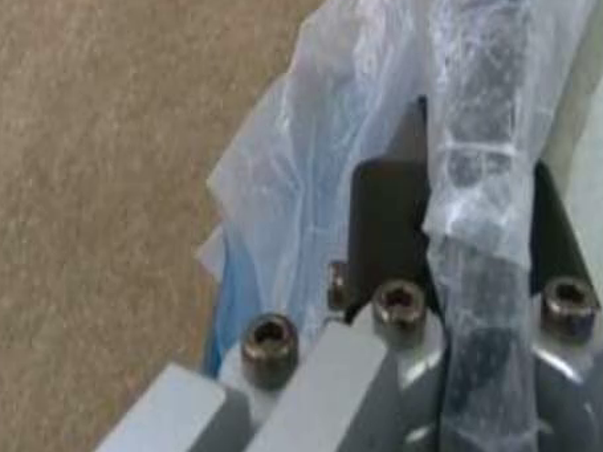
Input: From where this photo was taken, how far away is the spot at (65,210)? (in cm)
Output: 42.3 cm.
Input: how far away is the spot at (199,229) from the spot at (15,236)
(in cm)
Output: 10.9 cm.
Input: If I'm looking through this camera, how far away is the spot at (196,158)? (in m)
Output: 0.434 m.
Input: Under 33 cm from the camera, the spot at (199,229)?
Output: No.
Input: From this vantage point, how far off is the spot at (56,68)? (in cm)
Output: 44.9 cm.
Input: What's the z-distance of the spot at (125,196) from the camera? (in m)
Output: 0.427 m.
